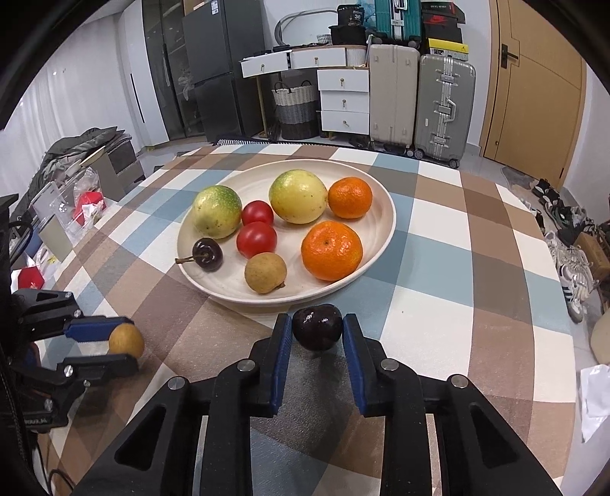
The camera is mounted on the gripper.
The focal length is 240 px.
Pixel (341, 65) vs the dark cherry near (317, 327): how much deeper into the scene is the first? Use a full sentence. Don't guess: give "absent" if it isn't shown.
The range offset of pixel (341, 65) beyond the dark cherry near (317, 327) is 39.0 inches.
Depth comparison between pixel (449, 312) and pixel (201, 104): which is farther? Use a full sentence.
Of pixel (449, 312) and pixel (201, 104), the one farther from the camera is pixel (201, 104).
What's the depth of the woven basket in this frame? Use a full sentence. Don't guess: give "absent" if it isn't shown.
From the look of it, the woven basket is 57.6 inches from the camera.
